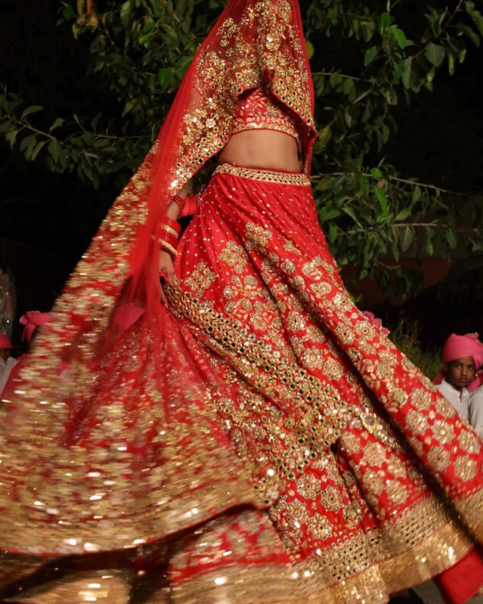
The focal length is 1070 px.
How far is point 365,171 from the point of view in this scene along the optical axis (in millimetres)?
5967

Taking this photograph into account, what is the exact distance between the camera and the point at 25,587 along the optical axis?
2701mm

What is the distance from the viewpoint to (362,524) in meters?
2.84

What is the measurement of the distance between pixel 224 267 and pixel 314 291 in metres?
0.27

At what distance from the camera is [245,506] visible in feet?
8.73

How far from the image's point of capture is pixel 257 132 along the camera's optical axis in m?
3.18

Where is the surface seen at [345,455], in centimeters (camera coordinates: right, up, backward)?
(28, -41, -285)

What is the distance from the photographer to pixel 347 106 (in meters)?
5.24

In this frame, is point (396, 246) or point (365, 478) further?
point (396, 246)

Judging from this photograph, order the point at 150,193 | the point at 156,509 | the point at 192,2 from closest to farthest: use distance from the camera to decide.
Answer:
the point at 156,509
the point at 150,193
the point at 192,2

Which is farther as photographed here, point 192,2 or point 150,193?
point 192,2

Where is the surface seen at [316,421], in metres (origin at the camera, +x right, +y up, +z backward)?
(0.20, -0.32, -2.85)

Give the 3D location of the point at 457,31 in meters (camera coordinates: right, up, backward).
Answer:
(1.08, 1.35, -5.32)

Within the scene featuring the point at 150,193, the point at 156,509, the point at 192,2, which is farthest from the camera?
the point at 192,2

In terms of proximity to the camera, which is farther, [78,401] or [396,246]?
[396,246]

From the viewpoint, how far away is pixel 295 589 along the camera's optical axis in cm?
265

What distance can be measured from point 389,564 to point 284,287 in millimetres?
794

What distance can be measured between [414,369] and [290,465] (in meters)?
0.44

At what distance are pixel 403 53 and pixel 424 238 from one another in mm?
5009

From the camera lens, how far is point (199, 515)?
2.53m

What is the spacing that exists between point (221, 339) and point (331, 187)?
2322 mm

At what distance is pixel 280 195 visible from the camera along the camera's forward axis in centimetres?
315

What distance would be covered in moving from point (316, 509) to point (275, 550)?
0.18m
